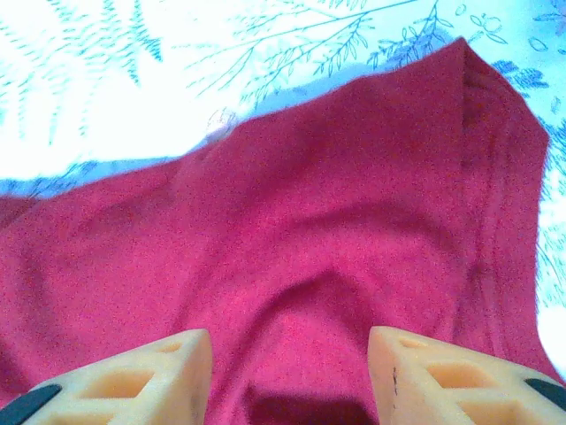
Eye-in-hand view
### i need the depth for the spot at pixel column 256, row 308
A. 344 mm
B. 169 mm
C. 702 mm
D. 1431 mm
B. 169 mm

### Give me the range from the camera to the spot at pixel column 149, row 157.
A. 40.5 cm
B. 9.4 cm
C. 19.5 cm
C. 19.5 cm

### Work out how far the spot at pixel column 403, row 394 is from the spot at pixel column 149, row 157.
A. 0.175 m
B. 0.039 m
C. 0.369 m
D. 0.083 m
A. 0.175 m

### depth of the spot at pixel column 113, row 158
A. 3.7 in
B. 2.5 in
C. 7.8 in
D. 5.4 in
C. 7.8 in

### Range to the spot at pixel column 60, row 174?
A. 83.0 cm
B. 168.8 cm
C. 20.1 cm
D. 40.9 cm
C. 20.1 cm

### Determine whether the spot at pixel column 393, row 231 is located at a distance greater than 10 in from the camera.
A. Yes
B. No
B. No

